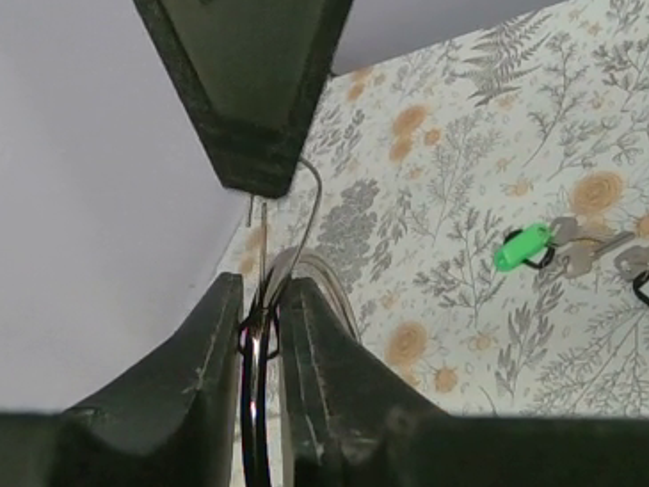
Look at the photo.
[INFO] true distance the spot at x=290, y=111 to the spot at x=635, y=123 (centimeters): 48.7
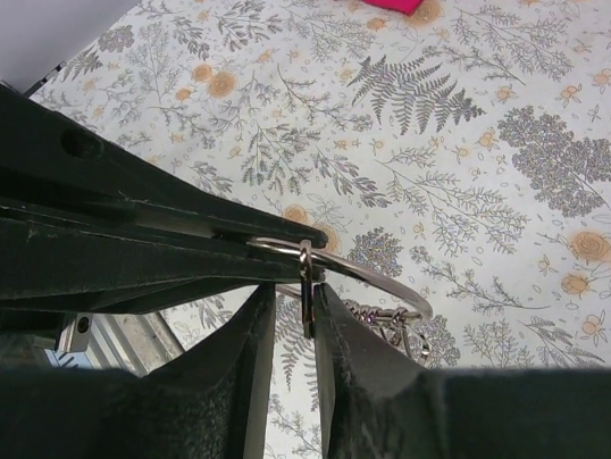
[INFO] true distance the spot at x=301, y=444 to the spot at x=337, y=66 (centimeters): 42.2
